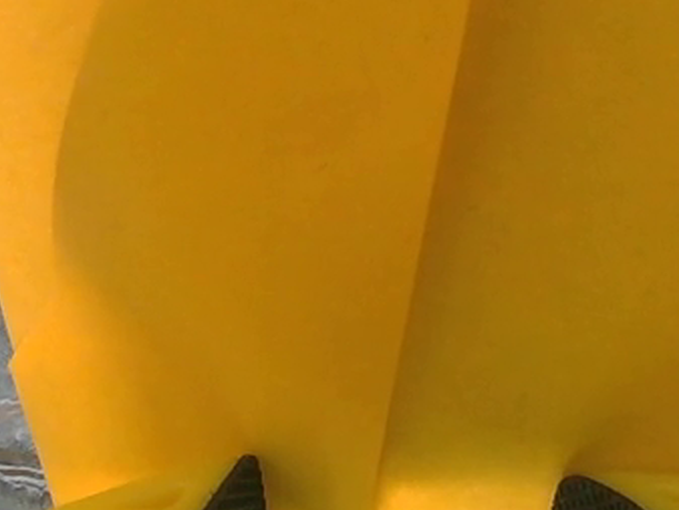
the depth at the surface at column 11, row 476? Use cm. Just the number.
11.8

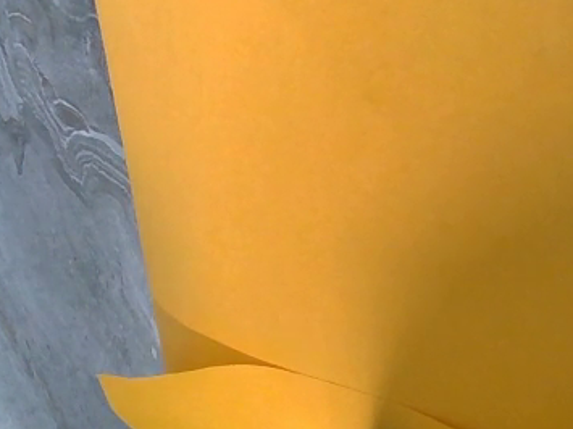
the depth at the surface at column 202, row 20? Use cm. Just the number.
9.9

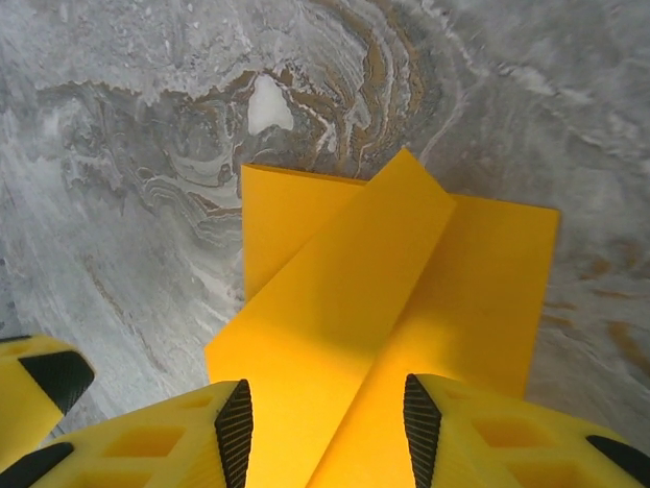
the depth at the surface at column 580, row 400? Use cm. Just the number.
8.2

